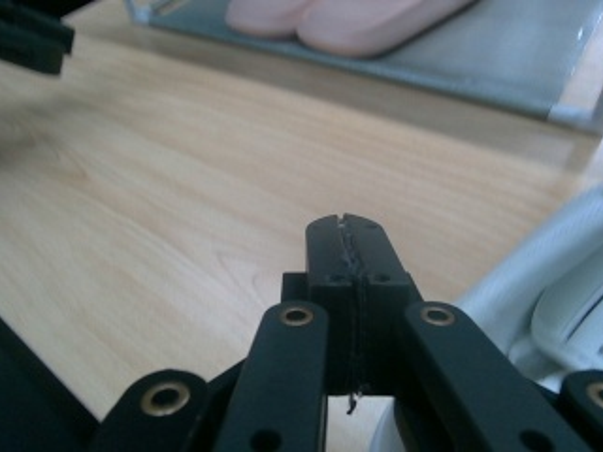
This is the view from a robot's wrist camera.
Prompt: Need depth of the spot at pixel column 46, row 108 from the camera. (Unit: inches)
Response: 15.1 in

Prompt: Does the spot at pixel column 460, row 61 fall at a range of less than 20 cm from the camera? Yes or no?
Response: No

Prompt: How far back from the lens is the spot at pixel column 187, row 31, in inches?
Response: 17.4 in

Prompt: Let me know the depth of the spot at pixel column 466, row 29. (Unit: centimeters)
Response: 36.3 cm

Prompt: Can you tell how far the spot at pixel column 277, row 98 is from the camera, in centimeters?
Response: 34.0 cm

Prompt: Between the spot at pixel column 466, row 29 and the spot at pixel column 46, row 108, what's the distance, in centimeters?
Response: 39.3 cm

